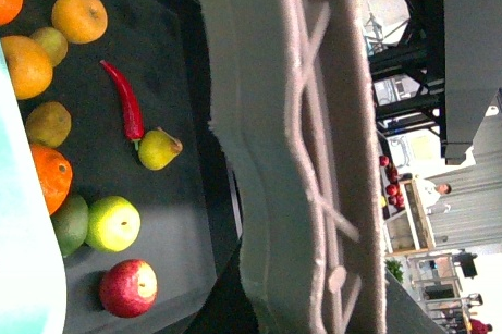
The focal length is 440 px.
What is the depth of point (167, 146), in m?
0.774
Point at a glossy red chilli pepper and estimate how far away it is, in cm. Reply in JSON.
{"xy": [127, 102], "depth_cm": 75.7}
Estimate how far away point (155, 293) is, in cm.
63.1
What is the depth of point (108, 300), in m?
0.599
